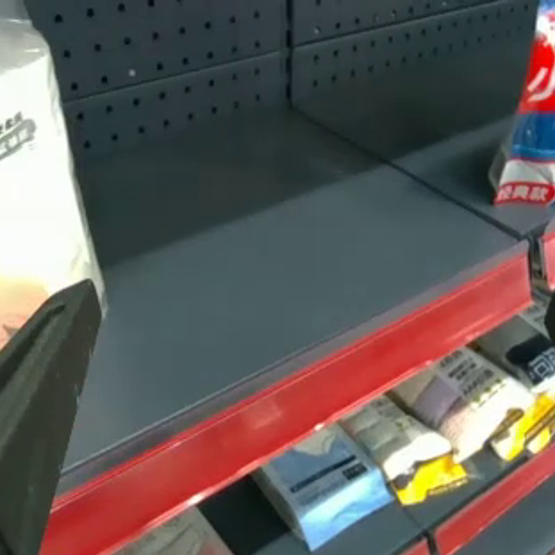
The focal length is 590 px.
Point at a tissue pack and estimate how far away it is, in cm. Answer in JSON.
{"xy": [322, 482], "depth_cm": 69.4}
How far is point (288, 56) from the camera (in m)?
0.585
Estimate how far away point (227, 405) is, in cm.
31.5
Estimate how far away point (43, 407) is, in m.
0.101
